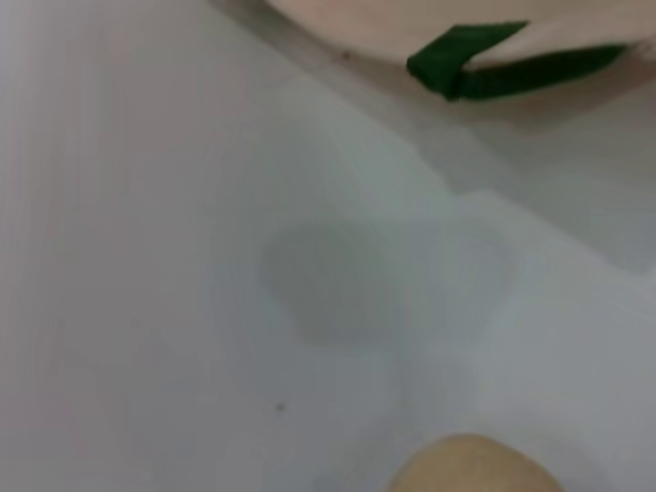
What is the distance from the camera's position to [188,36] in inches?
11.61

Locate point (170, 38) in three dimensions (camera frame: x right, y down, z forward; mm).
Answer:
(-78, -99, 296)

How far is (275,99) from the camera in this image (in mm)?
282

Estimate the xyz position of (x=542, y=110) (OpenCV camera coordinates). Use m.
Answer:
(0.088, -0.059, 0.266)

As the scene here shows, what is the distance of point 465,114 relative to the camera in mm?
269

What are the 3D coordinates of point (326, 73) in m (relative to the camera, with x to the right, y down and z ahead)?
(-0.004, -0.079, 0.282)

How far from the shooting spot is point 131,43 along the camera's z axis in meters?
0.298

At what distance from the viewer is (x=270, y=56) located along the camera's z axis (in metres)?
0.287

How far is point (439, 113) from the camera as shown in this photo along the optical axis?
0.889ft

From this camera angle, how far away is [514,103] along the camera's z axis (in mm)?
268

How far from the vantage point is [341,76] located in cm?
28.1

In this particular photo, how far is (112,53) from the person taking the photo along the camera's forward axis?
298 mm
